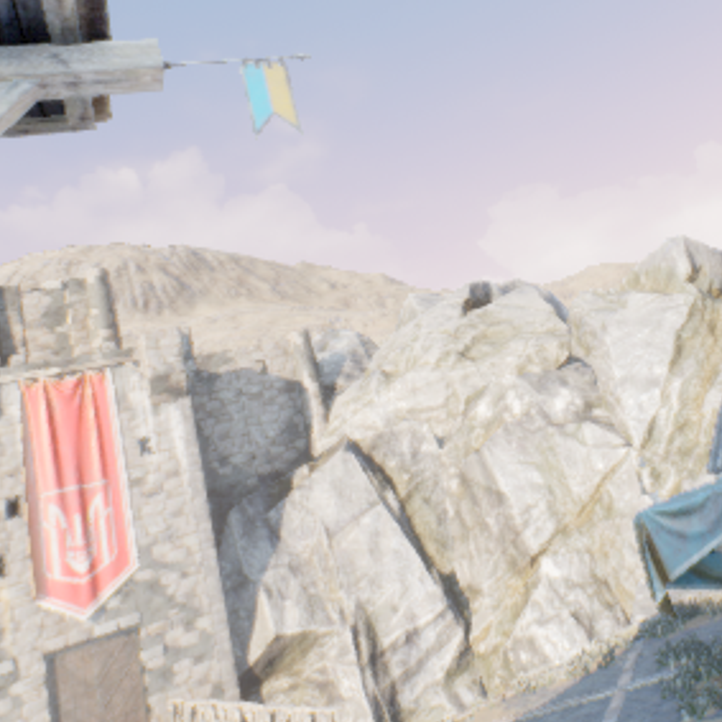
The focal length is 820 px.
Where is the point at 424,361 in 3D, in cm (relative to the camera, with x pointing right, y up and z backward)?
(335, 24, -4091)

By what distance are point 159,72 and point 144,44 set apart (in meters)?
0.18

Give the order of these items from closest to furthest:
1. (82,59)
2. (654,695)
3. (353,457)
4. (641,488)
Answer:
(82,59)
(654,695)
(641,488)
(353,457)

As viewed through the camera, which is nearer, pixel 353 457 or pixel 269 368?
pixel 353 457

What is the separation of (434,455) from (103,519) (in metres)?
13.5

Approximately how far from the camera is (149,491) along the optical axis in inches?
1422

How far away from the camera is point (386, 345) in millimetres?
44891

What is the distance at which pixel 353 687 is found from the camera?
34706 mm

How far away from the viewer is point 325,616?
119ft

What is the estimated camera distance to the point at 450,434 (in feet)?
129

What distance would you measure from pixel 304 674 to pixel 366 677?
2.63 m

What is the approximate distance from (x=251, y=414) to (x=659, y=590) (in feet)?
98.4

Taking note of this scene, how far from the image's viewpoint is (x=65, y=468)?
3524 centimetres

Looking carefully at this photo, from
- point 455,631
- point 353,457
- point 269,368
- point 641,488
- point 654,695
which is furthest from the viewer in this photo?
point 269,368

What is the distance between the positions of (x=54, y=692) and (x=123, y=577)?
12.6 ft

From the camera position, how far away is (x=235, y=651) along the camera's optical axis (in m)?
36.7

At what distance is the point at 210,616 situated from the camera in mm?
35788

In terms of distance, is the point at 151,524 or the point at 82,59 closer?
the point at 82,59

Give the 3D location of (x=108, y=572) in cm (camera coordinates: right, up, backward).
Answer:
(-873, -718, -3493)

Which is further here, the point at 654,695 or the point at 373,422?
the point at 373,422

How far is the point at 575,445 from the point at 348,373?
46.0 ft

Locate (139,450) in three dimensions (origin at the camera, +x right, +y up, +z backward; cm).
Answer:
(-835, -303, -3645)

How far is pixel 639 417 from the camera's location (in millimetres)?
31830
